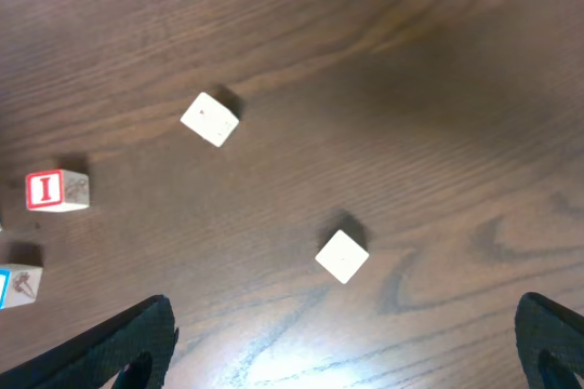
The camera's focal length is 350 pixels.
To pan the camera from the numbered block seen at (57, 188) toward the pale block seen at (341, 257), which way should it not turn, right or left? left
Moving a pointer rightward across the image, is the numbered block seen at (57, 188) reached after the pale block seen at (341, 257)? no
